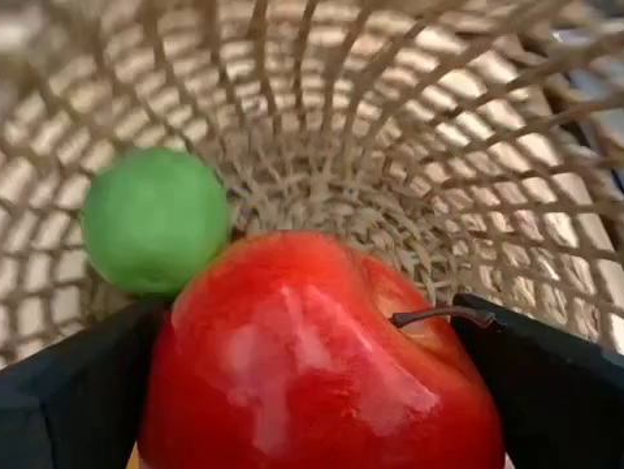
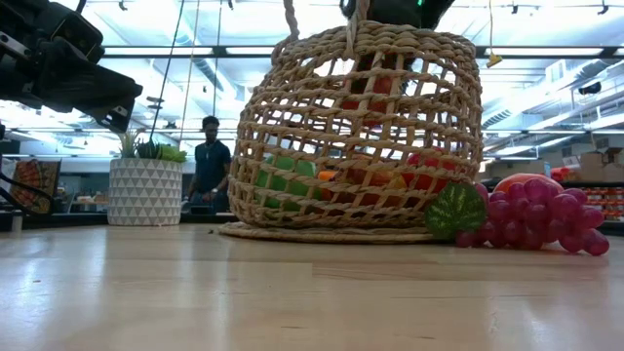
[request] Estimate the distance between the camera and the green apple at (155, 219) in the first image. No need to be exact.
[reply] 20 cm
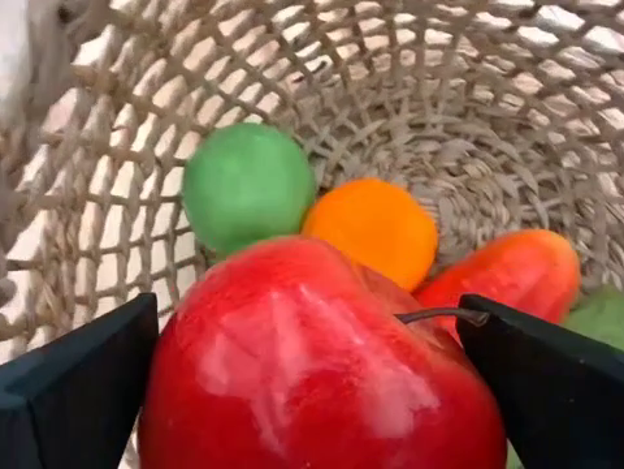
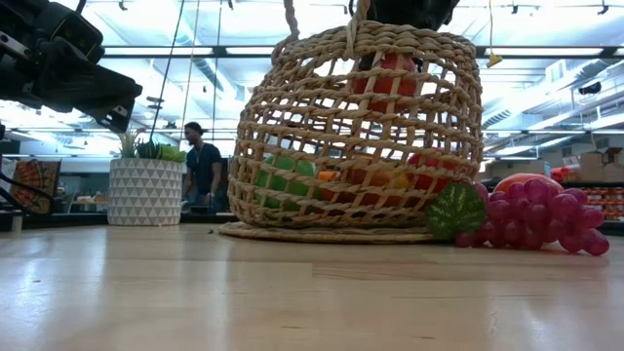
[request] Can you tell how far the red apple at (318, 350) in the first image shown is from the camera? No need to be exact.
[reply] 7 cm
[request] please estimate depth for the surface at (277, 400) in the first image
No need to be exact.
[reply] 7 cm
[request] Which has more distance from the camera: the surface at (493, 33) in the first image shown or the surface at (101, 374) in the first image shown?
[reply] The surface at (493, 33) in the first image shown
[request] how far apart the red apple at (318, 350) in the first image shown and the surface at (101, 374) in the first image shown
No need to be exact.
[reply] 4 cm
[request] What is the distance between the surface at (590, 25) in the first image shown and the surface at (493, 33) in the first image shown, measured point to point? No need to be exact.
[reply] 4 cm
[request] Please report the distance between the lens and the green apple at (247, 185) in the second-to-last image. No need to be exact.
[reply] 23 cm
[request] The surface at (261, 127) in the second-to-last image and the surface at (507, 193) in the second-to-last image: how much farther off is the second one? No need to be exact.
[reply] 4 cm
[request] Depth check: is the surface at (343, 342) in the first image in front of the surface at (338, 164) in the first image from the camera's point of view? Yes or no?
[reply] Yes
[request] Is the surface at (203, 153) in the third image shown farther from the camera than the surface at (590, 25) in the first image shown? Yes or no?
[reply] Yes
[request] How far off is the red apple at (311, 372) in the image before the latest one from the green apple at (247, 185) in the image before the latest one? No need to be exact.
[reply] 17 cm
